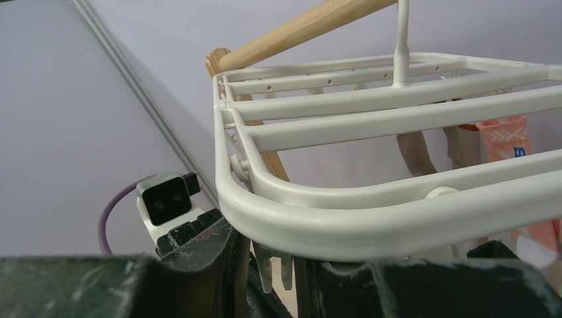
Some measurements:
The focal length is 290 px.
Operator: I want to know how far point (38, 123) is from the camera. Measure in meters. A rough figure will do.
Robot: Looks like 0.72 m.
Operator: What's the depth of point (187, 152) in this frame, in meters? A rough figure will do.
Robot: I'd say 1.00 m.
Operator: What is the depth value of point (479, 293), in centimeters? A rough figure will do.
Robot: Roughly 3 cm.
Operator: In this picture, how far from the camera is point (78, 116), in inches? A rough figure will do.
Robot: 31 in, roughly.
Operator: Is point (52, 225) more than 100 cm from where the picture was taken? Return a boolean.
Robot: false
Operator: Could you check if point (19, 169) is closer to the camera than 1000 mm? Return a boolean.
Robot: true
